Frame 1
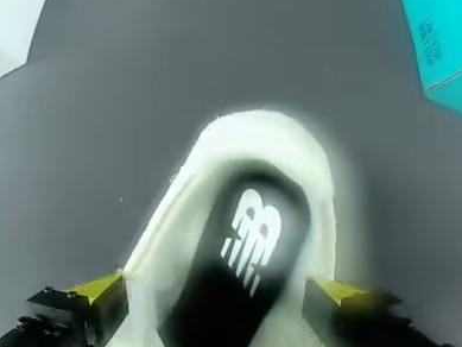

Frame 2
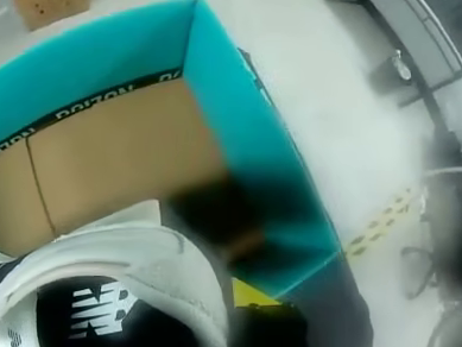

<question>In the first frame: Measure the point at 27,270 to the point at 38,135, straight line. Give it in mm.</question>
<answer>Close to 153 mm.</answer>
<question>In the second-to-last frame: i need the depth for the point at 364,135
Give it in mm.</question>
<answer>Depth: 179 mm.</answer>
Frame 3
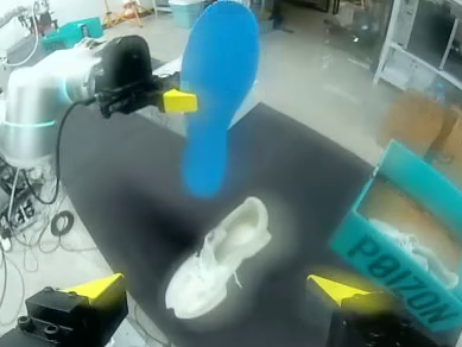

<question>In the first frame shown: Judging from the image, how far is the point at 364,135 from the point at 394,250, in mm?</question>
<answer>Just about 100 mm.</answer>
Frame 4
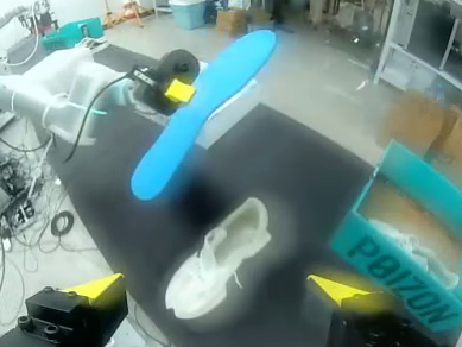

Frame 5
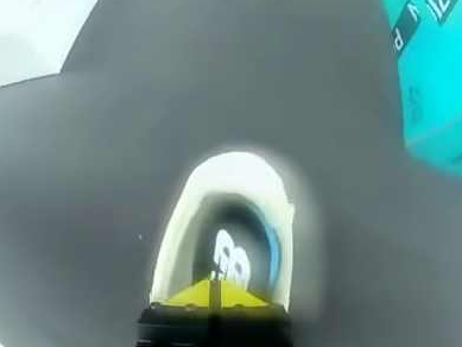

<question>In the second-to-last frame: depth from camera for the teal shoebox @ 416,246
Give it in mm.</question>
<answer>Looks like 418 mm.</answer>
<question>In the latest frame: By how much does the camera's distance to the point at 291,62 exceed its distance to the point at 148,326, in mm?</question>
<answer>Depth difference is 178 mm.</answer>
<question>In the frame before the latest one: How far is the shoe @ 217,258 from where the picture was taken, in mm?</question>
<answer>It's 443 mm away.</answer>
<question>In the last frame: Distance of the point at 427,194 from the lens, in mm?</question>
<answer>I'd estimate 211 mm.</answer>
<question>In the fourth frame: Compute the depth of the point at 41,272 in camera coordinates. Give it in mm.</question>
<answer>Its depth is about 1187 mm.</answer>
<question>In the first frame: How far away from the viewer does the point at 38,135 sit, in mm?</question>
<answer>It's roughly 202 mm from the lens.</answer>
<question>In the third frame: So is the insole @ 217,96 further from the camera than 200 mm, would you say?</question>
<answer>yep</answer>
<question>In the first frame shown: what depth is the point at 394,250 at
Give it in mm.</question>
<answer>It's about 173 mm away.</answer>
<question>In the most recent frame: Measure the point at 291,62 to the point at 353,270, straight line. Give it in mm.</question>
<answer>About 218 mm.</answer>
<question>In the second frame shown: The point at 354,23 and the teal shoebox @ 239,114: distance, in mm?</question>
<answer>I get 2294 mm.</answer>
